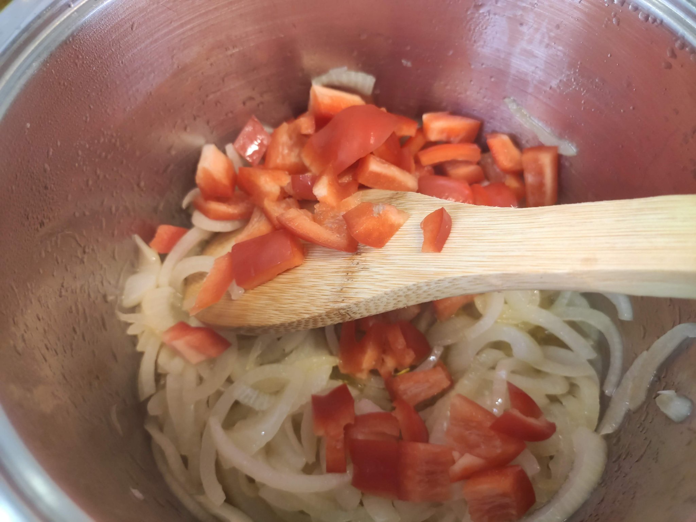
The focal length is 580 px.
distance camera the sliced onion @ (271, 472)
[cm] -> 20.9 centimeters
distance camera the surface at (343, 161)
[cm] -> 22.2 centimeters
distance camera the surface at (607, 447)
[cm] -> 20.9 centimeters
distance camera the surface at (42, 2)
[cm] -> 19.6 centimeters
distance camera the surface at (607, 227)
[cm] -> 16.6 centimeters
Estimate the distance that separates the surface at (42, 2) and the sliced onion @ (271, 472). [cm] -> 18.2 centimeters
